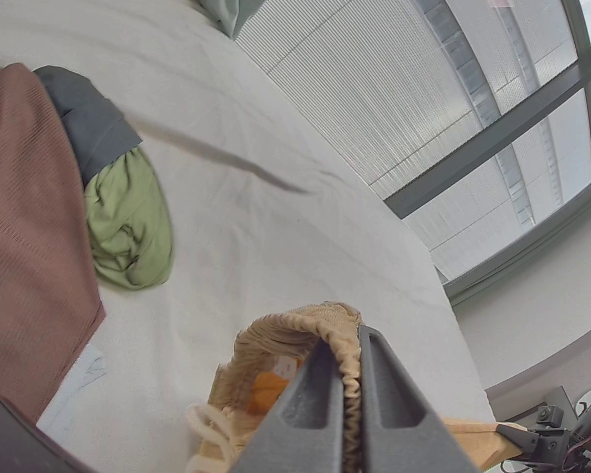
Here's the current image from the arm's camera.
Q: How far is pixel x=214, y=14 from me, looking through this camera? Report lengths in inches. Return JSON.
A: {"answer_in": 28.6}
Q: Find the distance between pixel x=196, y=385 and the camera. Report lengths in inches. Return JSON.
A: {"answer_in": 9.2}
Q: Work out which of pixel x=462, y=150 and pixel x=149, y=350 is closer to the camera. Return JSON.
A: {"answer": "pixel x=149, y=350"}
